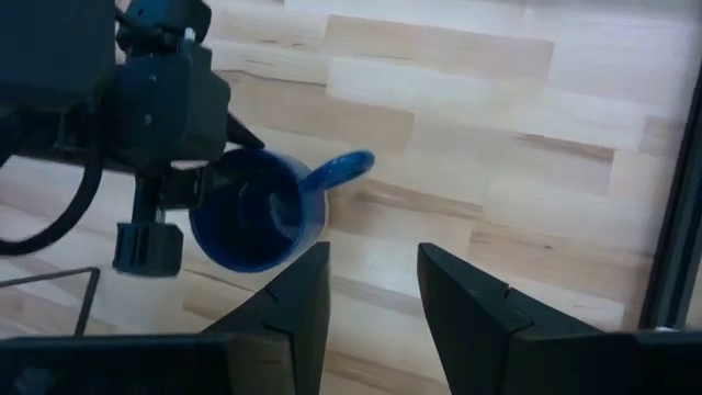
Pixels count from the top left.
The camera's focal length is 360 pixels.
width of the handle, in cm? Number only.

2.2

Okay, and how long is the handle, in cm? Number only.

6.2

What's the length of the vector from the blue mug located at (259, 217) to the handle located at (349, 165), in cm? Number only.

12.1

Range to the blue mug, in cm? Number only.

35.6

